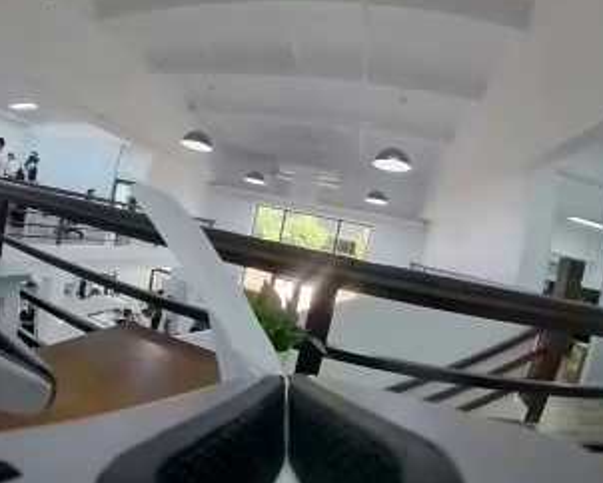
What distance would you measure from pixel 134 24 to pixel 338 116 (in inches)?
135.33

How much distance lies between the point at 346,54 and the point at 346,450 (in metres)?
4.309

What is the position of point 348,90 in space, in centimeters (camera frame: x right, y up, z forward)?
(71.6, 223.8, 420.2)

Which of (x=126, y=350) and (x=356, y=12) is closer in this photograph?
(x=126, y=350)

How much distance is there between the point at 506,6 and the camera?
89.58 inches

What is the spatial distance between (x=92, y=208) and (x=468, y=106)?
4.791 m

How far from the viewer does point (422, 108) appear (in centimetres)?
425.1

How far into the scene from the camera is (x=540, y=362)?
180.4 centimetres

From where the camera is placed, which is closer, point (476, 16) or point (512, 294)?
point (512, 294)

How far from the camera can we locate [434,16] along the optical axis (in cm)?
267.4

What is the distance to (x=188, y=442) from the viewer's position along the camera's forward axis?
0.209 feet

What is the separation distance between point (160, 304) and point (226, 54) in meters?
4.242

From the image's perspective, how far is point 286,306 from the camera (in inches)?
23.12

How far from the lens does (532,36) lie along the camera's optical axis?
2363mm

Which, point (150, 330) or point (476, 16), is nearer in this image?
point (150, 330)

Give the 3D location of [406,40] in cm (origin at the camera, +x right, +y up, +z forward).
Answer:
(127.3, 237.1, 311.5)

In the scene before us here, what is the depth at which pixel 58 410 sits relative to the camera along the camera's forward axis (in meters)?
0.327
